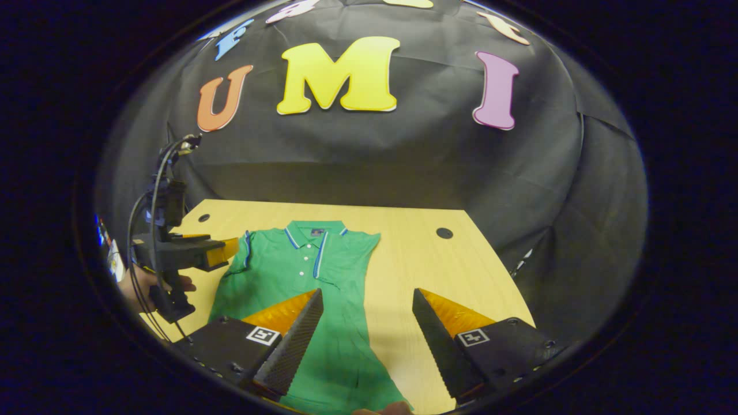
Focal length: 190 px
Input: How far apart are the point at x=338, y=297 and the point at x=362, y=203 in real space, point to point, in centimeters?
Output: 38.5 cm
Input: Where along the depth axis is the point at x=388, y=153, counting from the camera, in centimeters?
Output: 48.5 cm
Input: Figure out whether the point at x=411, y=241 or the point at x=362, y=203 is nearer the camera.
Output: the point at x=411, y=241
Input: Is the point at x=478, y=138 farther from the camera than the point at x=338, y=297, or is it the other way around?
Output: the point at x=478, y=138
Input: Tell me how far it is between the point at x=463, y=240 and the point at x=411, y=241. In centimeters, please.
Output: 16.3 cm
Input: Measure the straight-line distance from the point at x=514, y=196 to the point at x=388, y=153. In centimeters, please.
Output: 48.3 cm
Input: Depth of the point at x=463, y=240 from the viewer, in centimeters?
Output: 49.0 cm
